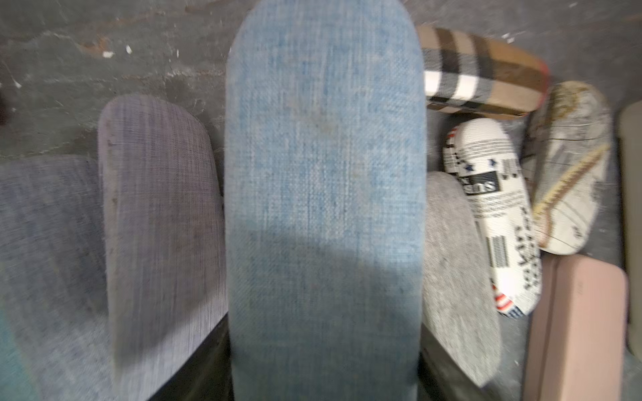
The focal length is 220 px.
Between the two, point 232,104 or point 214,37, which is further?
point 214,37

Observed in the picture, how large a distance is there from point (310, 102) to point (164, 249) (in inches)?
4.29

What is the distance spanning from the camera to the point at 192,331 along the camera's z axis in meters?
0.119

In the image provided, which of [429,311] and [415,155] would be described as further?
[429,311]

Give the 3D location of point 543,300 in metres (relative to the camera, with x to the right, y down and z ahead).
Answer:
(0.211, 0.097, 0.211)

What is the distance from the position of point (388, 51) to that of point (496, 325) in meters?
0.214

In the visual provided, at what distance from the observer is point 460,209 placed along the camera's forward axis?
17.6 cm

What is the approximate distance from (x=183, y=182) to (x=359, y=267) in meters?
0.118

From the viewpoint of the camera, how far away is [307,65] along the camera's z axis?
0.204 ft

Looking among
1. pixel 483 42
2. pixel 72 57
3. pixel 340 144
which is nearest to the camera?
pixel 340 144

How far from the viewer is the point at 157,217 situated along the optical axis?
0.118 metres

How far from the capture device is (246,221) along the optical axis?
0.066 m

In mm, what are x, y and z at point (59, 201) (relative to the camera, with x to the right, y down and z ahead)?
(-140, 5, 120)

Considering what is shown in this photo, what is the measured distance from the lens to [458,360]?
0.551 ft

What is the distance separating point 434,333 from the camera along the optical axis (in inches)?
6.61

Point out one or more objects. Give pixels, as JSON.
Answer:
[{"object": "blue fabric glasses case", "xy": [323, 156]}]

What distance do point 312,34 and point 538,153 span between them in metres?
0.256

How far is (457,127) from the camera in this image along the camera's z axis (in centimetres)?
19.6
